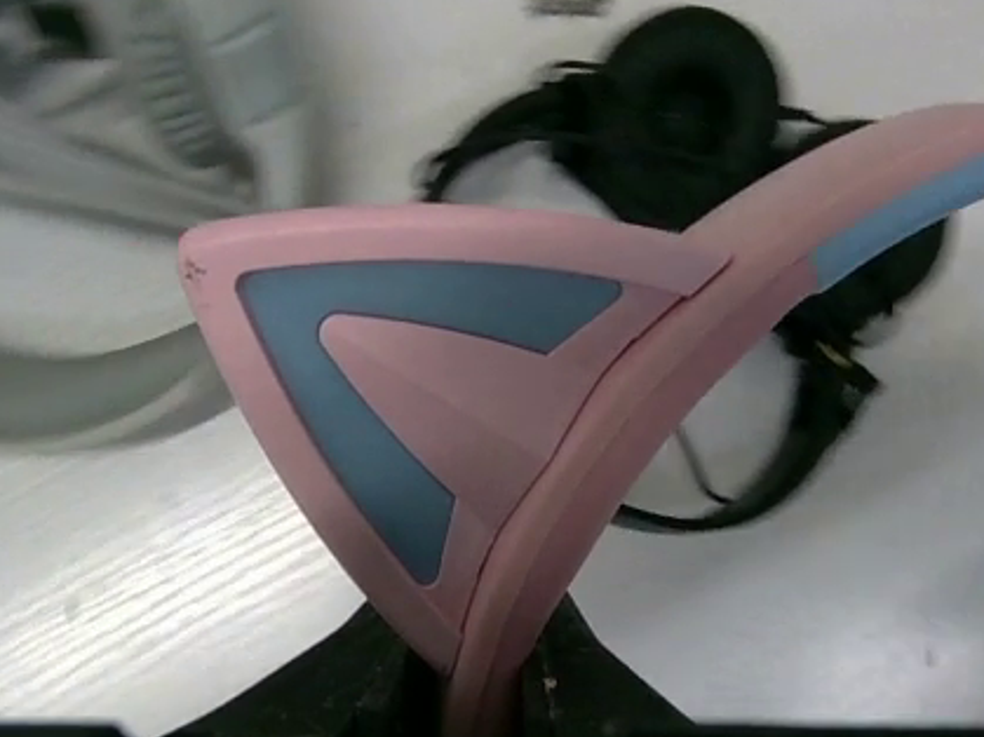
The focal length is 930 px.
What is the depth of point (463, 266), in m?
0.09
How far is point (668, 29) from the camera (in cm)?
29.1
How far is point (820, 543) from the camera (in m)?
0.34
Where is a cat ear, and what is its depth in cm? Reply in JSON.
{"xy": [409, 353], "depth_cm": 9.3}
